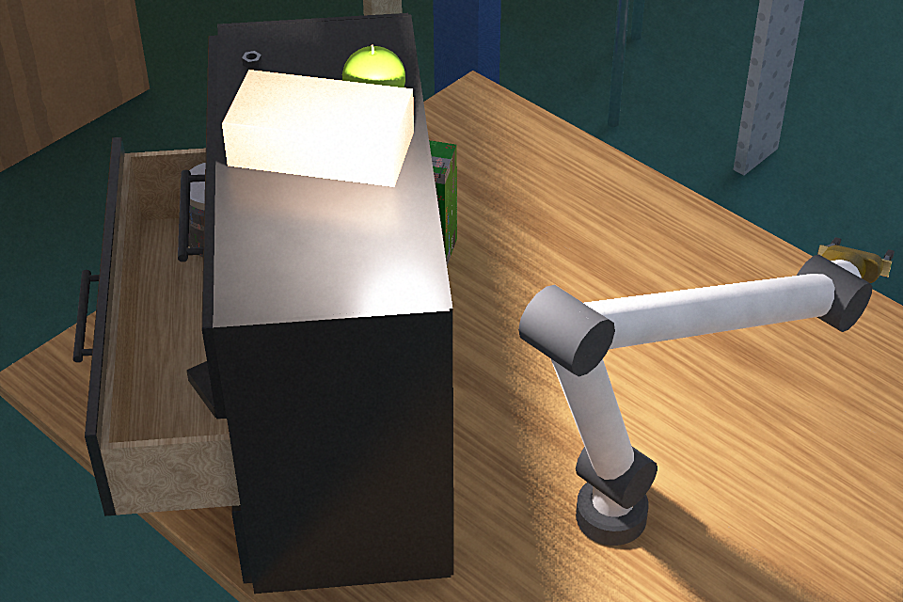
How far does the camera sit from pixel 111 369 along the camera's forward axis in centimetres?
167.9

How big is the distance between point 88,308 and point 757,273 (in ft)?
5.695

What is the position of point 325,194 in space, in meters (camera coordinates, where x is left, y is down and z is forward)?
(0.130, -0.110, 1.617)

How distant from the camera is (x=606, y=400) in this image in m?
1.610

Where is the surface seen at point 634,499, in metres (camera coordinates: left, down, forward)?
(-0.208, 0.225, 1.777)

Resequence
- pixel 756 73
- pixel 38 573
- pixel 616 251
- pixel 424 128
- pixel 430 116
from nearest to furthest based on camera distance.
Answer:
pixel 424 128 → pixel 616 251 → pixel 430 116 → pixel 38 573 → pixel 756 73

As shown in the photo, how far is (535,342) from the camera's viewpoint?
1512 mm

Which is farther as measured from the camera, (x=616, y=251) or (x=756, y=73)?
(x=756, y=73)

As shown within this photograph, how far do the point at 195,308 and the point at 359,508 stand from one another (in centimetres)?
36.5

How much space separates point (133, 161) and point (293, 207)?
0.420m

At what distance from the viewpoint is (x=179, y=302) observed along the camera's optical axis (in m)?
1.902

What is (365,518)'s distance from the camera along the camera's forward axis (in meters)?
1.701

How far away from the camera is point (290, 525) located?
5.564 ft

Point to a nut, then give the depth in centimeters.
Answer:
[251,59], 177.1 centimeters

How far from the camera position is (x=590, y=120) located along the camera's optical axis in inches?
152.20

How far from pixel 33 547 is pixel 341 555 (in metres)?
1.377

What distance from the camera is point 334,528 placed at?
170.7 cm

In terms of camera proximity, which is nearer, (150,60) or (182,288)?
(182,288)
